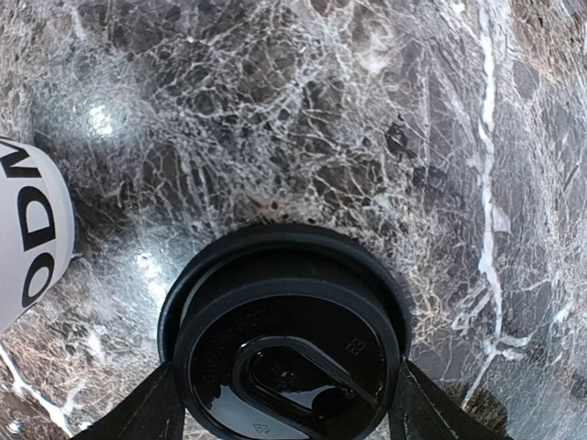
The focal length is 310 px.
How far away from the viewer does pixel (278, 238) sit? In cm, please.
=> 9.1 cm or so.
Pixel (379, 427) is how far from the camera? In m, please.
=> Its depth is about 0.116 m.
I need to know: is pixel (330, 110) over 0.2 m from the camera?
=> No.
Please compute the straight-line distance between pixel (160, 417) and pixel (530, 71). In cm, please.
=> It comes to 18.1 cm.
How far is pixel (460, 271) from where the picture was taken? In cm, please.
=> 10.4 cm or so.
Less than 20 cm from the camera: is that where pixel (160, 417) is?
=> Yes.
